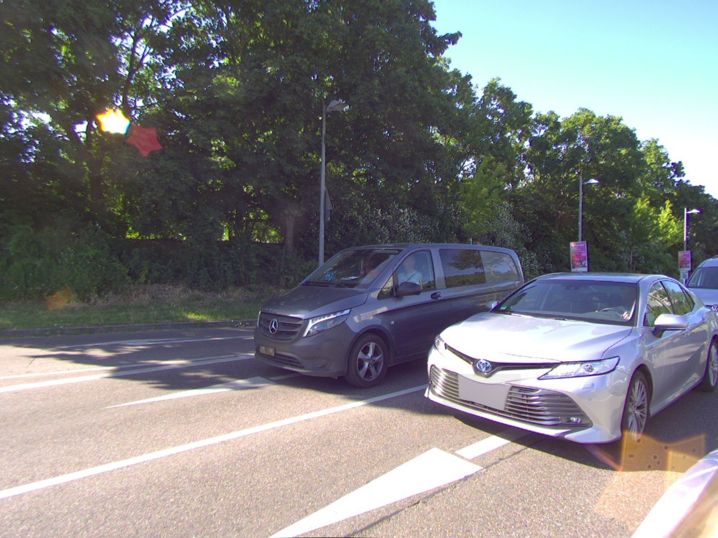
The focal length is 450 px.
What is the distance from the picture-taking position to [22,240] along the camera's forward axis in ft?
38.6

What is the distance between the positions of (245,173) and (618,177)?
24502mm

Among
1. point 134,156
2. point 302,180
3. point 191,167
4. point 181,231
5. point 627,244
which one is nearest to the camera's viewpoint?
point 134,156

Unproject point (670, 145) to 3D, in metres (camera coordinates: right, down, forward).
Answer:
(33.13, -12.66, 49.81)

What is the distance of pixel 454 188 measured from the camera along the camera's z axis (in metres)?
25.5

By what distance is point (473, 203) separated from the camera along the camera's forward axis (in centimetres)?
2276

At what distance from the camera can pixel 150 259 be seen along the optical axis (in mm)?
13655

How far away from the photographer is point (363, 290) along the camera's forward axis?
5794mm

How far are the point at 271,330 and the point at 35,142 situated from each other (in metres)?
9.26

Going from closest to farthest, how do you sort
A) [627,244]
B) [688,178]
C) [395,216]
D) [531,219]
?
[395,216] < [531,219] < [627,244] < [688,178]

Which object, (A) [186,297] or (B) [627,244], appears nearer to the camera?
(A) [186,297]

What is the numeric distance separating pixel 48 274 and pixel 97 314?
93.7 inches

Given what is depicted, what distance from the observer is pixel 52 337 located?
337 inches

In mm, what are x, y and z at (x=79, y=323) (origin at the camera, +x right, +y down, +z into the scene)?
(-6178, 1167, 9461)

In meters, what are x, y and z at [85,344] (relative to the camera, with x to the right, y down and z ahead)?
(-5.01, 1.33, 7.84)

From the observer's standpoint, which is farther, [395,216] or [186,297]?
[395,216]

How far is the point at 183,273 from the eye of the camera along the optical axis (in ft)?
46.9

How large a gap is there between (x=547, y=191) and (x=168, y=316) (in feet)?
93.7

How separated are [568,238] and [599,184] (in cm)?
406

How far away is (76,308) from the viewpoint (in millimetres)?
11093

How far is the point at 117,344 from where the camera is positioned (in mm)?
7930

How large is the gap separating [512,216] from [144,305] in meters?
22.9

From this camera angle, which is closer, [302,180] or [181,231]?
[181,231]
